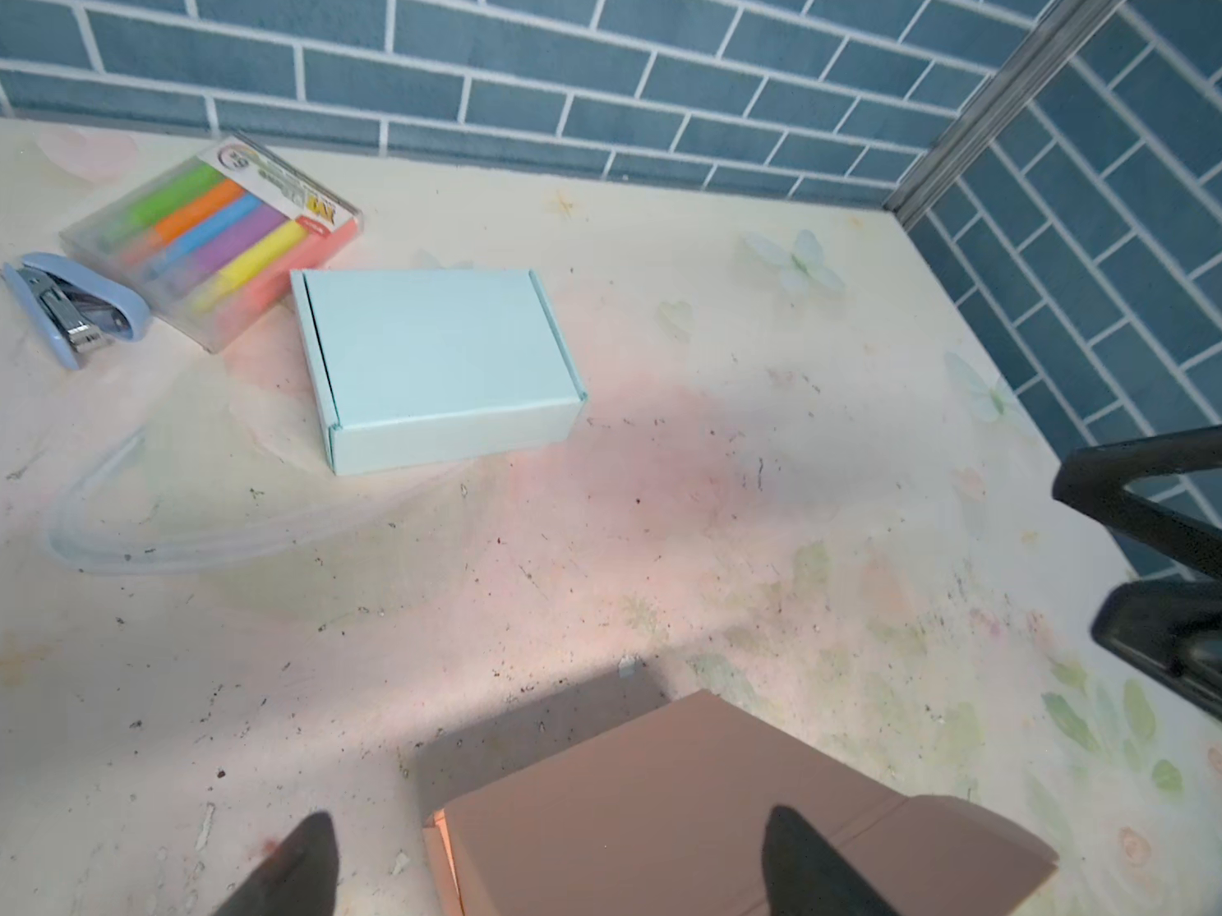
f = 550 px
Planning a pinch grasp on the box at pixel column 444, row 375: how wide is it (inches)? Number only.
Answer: 6.0
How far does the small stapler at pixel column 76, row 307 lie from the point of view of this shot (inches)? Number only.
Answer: 11.5
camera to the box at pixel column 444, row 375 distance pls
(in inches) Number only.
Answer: 12.5
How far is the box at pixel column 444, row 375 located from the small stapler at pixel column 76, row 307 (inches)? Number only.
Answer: 7.6
